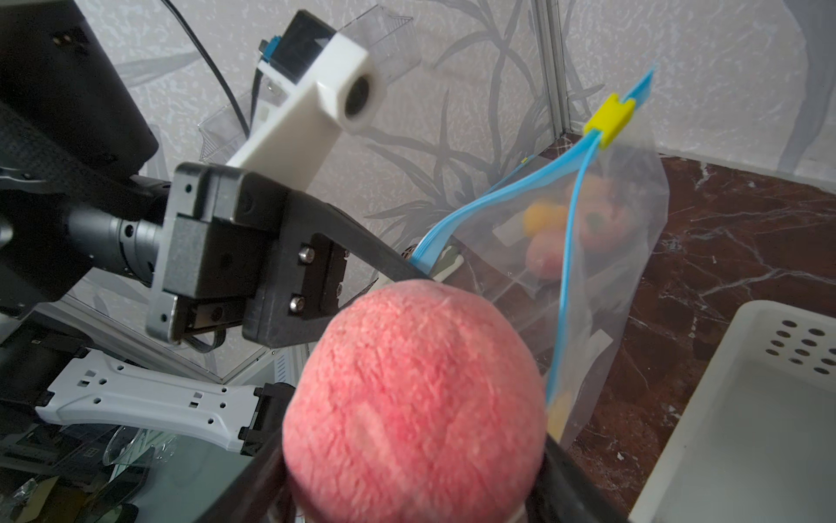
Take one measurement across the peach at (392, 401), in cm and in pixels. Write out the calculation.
Physical size: about 6.2 cm
Edge pixels: (291, 401), (544, 401)
Apparent size = 544 - 291 = 253 px
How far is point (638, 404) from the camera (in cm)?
32.4
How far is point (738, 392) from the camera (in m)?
0.291
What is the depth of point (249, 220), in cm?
11.5
